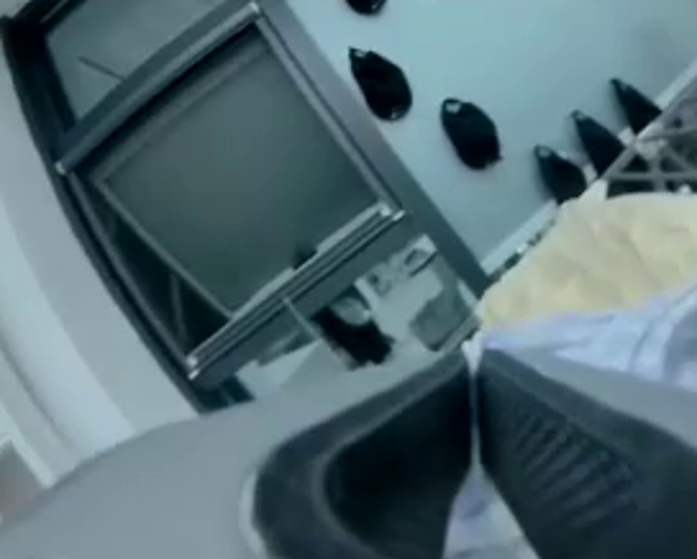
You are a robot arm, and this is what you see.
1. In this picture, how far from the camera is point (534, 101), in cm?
105.4 centimeters
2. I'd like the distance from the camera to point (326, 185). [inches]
52.5 inches
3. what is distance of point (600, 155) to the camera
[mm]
1012 millimeters
